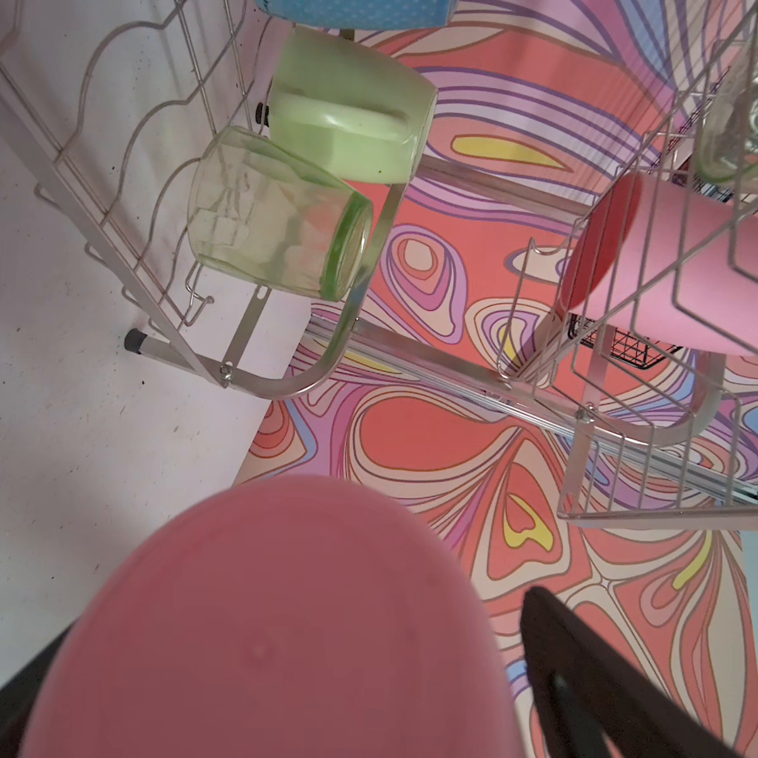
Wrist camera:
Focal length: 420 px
Operator: If an outpainting tool extended the scene outward past the pale-green mug near (351, 103), away from the pink cup near (755, 314), which border would grow, left or right?
Robot: Left
Operator: In top-left-origin pixel coordinates, is the y of the pale-green mug near (351, 103) minus the y of the pink cup near (755, 314) positive or negative?
Robot: Negative
Operator: Reading the picture as a north-up map, is the pink cup near (755, 314) further north than the pale-green mug near (351, 103)?
Robot: No
Operator: If this photo were cut into a left photo and a right photo, which one, left or right, would the pink cup near (755, 314) mostly be missing from?
Robot: Left
